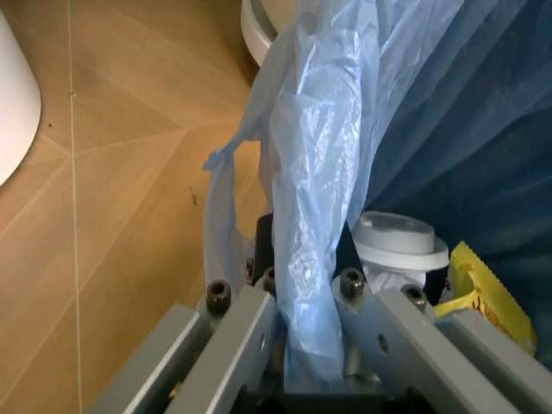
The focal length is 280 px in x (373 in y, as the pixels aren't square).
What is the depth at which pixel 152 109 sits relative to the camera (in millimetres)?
557

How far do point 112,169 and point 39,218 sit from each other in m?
0.121

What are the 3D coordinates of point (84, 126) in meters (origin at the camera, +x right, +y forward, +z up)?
(-0.353, 0.519, 0.113)

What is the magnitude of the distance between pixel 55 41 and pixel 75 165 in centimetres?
25.1

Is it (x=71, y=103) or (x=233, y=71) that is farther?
(x=233, y=71)

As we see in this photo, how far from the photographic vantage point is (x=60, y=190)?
46.6 cm

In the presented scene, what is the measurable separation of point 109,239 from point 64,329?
112 millimetres

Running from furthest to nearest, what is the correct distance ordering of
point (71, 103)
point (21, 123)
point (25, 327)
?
point (71, 103) → point (21, 123) → point (25, 327)

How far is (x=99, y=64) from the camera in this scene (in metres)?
0.578

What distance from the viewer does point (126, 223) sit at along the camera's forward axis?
18.22 inches

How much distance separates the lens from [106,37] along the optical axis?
2.003 feet

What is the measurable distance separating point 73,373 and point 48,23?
557mm

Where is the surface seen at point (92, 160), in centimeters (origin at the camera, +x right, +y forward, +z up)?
(-32.2, 49.6, 6.2)

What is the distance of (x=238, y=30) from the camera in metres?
0.688

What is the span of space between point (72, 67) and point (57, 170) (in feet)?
0.624

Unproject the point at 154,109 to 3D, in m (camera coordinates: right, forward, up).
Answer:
(-0.237, 0.559, 0.147)

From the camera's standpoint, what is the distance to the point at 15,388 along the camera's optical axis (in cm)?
36.2

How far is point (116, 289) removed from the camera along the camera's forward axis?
16.66 inches

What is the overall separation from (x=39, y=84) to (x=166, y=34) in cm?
25.9

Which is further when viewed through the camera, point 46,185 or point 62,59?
point 62,59

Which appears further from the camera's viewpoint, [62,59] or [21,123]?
[62,59]

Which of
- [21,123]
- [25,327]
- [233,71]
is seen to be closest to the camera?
[25,327]

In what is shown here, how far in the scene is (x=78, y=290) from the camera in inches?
16.32
